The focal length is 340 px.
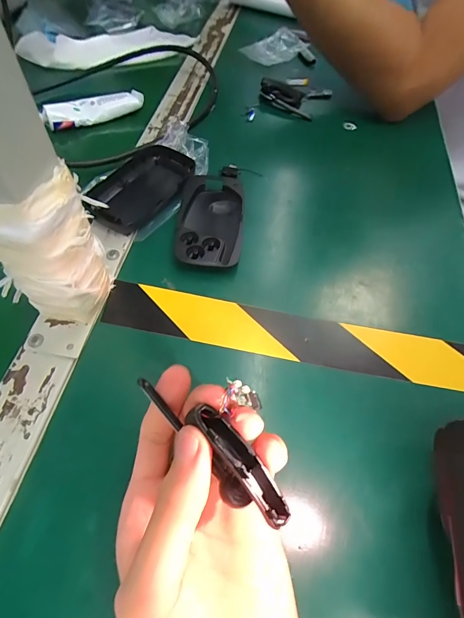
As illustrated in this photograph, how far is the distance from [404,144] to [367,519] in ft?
1.38

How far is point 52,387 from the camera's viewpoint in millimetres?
225

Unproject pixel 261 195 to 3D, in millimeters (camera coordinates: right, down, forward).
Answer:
(51, -200, 606)

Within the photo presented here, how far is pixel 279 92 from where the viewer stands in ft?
1.39

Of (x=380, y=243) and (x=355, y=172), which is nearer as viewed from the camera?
(x=355, y=172)

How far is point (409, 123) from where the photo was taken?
0.41 metres

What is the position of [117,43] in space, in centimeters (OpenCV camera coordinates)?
(-16.3, -37.8, 49.0)

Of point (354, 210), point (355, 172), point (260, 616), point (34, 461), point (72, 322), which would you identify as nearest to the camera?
point (260, 616)

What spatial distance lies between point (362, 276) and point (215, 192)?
45.8 cm

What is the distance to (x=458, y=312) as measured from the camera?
0.66 m

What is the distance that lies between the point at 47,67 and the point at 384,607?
0.64m

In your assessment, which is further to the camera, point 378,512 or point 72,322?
point 72,322

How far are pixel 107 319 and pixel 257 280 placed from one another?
53.6cm

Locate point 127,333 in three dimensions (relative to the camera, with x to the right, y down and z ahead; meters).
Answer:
(-0.075, 0.018, 0.248)

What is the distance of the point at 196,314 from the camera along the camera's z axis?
261mm

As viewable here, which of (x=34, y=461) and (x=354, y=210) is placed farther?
(x=354, y=210)

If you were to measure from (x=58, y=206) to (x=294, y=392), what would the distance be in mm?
180

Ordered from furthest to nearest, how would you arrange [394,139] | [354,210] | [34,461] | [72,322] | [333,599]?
[354,210] > [394,139] > [72,322] > [34,461] > [333,599]

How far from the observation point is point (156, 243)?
0.29 metres

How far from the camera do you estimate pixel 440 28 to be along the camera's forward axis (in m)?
0.36

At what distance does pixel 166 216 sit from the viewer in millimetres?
303

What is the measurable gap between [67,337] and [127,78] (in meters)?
0.42

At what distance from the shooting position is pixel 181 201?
0.31 metres
